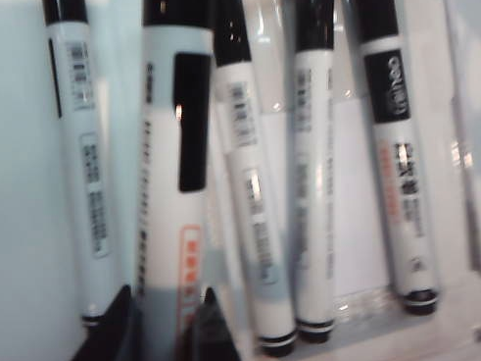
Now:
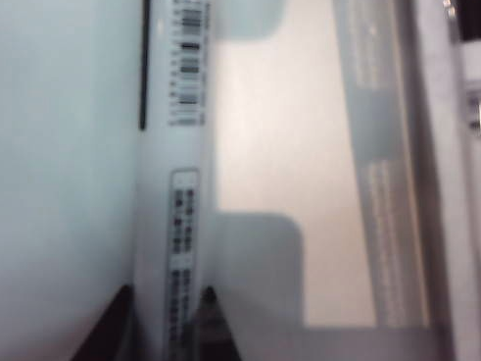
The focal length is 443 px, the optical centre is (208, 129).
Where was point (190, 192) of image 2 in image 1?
[93, 146]
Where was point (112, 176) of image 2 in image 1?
[44, 146]
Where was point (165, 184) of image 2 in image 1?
[77, 139]
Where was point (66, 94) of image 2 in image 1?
[16, 97]
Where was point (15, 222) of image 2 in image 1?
out of view
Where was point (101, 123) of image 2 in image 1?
[38, 114]
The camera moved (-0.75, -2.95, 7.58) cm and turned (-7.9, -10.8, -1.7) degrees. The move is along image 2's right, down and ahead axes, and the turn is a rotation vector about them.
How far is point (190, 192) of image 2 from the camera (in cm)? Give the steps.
In image 1: (93, 146)
Lens distortion: small
With the camera's turn undone = (93, 146) rotated by (7.9, 10.8, 1.7) degrees = (179, 83)
Shift in y = 83 − 192 = -109 px
Pixels from centre = 83 − 129 = -46 px
Depth = (focal length × move down − pixels from centre × move ahead) / shift = (443 × (-2.95) − (-46) × 7.58) / (-109) = (-1306.85 − (-348.68)) / (-109) = -958.17 / (-109) = 8.8 cm
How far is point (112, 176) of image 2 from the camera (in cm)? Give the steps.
In image 1: (44, 146)
Lens distortion: small
With the camera's turn undone = (44, 146) rotated by (7.9, 10.8, 1.7) degrees = (134, 82)
Shift in y = 82 − 176 = -94 px
Pixels from centre = 82 − 129 = -47 px
Depth = (focal length × move down − pixels from centre × move ahead) / shift = (443 × (-2.95) − (-47) × 7.58) / (-94) = (-1306.85 − (-356.26)) / (-94) = -950.59 / (-94) = 10.1 cm
